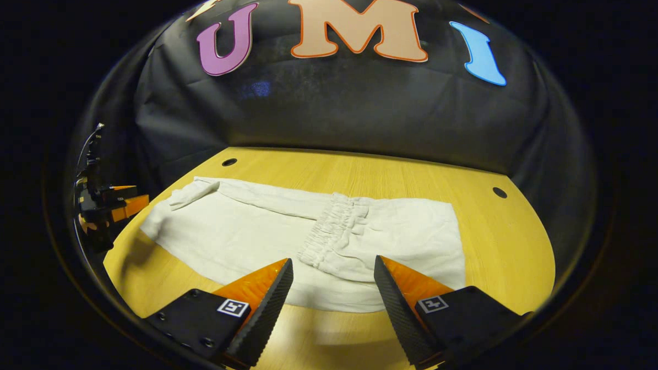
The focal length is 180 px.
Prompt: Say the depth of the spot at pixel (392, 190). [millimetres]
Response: 387 millimeters.

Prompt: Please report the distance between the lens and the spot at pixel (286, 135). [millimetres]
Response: 553 millimeters.

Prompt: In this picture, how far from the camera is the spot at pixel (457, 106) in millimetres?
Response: 347 millimeters.

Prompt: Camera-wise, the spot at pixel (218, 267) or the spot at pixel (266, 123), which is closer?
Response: The spot at pixel (218, 267).

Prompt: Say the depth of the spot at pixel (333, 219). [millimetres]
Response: 249 millimeters.

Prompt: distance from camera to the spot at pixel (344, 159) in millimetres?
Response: 532 millimeters.

